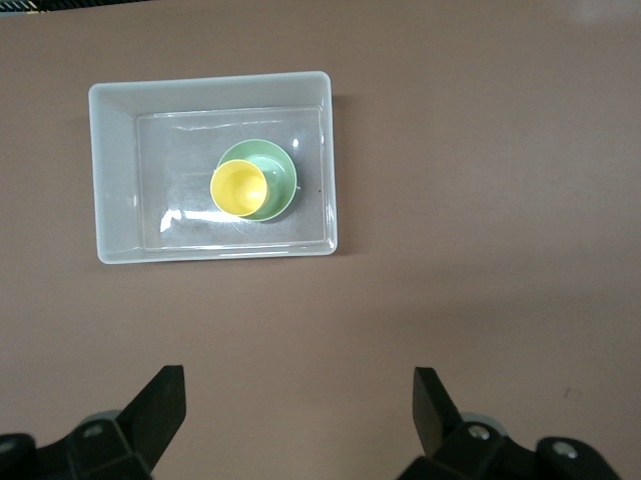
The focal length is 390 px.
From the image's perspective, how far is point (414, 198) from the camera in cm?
60.3

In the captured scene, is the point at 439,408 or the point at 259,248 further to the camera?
the point at 259,248

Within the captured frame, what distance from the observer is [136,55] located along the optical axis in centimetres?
60.0

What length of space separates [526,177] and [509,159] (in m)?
0.04

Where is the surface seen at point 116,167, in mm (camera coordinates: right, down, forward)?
(-298, -111, 556)

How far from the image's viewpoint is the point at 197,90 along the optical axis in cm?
53.0

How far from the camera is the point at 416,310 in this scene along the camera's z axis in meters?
0.61

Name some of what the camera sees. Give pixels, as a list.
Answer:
- clear box (109,171)

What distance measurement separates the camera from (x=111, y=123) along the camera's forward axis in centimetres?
54.3

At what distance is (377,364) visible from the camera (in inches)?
24.01

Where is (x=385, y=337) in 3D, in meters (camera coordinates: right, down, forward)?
(0.096, 0.146, 0.609)

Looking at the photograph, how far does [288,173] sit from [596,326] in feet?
1.77

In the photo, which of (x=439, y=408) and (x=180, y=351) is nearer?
(x=439, y=408)

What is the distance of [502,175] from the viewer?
1.972ft

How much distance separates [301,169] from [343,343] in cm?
28.0

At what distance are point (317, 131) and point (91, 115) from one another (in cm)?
31.2

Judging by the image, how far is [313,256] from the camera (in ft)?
1.99
